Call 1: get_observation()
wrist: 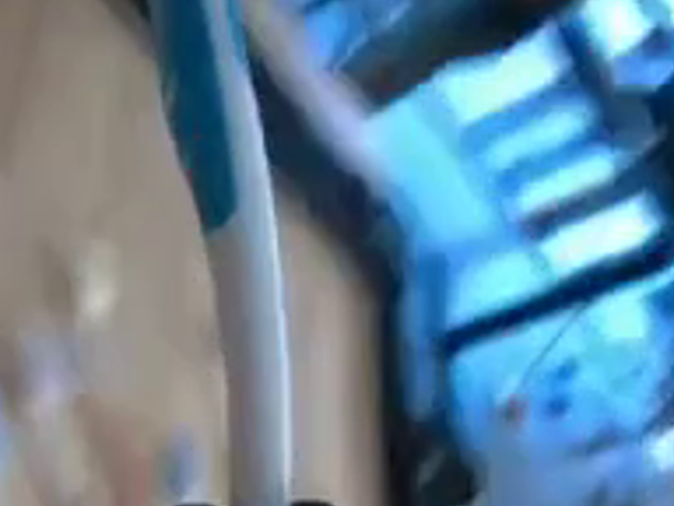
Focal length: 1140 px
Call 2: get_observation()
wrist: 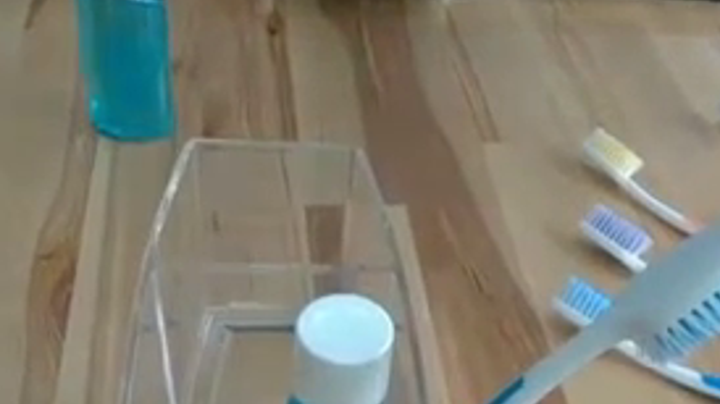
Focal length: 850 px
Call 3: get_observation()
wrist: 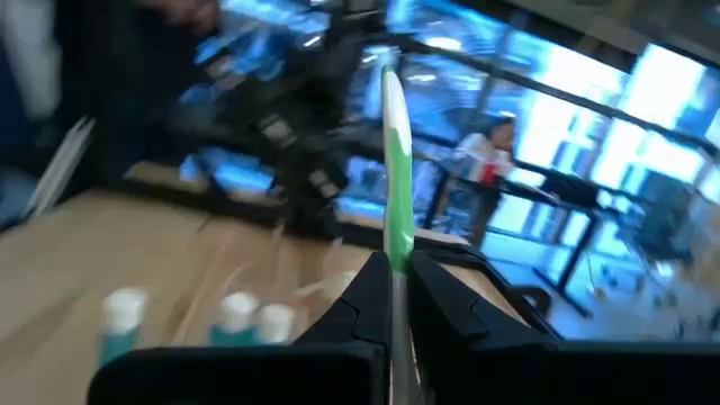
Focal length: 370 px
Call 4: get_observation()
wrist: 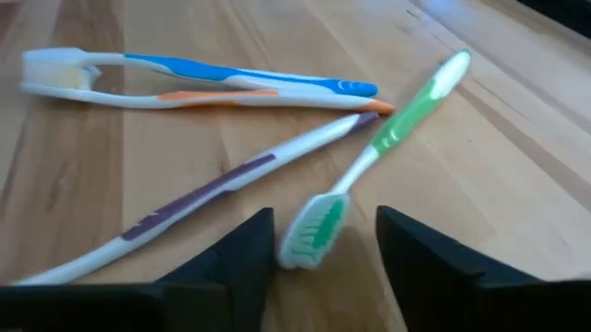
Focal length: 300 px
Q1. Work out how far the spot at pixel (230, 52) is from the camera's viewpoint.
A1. 0.2 m

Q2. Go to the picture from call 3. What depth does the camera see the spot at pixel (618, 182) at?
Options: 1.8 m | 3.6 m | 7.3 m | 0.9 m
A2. 3.6 m

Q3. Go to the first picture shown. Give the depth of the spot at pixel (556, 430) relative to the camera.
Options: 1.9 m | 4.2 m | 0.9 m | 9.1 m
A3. 4.2 m

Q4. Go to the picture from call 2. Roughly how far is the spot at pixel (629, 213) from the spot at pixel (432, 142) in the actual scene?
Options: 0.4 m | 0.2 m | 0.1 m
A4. 0.1 m

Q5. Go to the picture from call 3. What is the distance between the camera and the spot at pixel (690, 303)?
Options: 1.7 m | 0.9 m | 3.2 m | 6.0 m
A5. 3.2 m

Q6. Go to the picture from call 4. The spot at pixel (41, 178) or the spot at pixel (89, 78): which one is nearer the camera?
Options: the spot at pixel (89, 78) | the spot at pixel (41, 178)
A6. the spot at pixel (41, 178)

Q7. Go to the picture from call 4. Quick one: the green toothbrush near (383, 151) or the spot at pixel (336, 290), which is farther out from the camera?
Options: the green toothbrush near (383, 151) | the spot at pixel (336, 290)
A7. the green toothbrush near (383, 151)

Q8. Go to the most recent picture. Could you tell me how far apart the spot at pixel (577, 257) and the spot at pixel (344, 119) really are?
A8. 0.1 m

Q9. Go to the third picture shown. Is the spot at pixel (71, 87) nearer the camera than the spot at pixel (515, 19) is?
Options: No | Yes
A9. Yes

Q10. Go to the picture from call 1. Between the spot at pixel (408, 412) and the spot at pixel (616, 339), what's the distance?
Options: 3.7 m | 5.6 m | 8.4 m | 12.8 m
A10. 3.7 m

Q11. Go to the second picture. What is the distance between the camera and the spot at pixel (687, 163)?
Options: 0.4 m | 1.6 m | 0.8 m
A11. 0.4 m

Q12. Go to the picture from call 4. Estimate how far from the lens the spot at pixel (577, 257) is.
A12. 0.1 m

